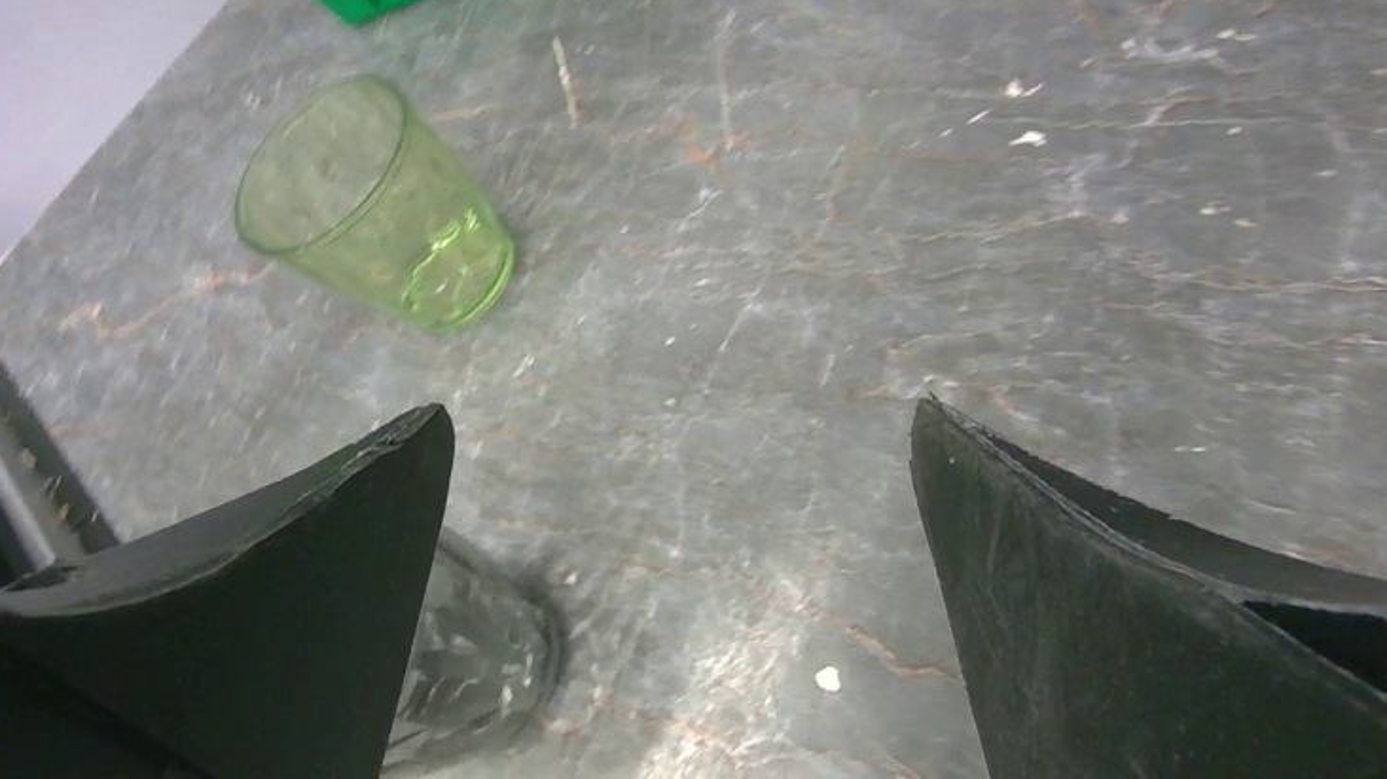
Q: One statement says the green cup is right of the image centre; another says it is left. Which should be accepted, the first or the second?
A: The second.
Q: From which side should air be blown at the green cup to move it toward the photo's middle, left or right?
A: Left.
